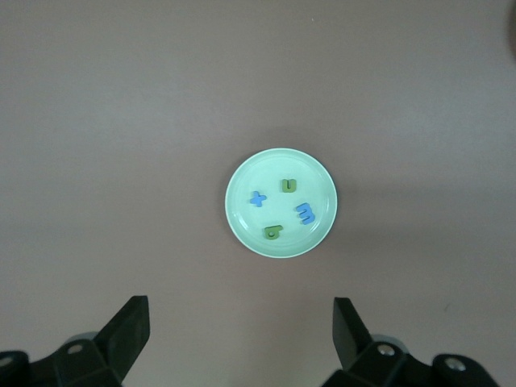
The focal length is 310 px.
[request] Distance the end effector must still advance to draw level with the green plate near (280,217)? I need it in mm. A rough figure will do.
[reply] around 420 mm
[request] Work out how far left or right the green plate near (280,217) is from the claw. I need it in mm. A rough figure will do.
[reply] right: 46 mm
